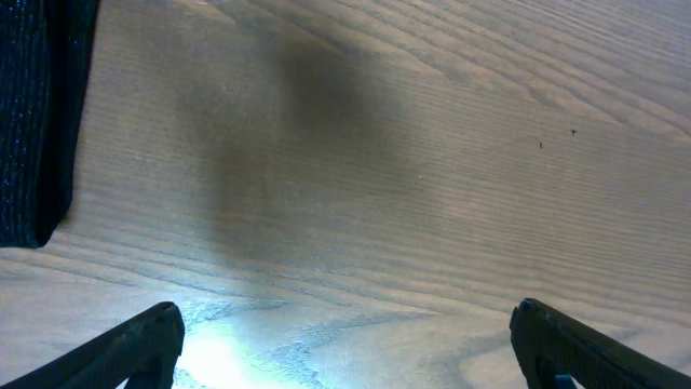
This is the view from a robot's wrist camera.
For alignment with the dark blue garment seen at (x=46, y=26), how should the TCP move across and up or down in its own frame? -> Left 164 mm / up 71 mm.
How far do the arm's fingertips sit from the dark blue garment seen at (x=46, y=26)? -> About 226 mm.
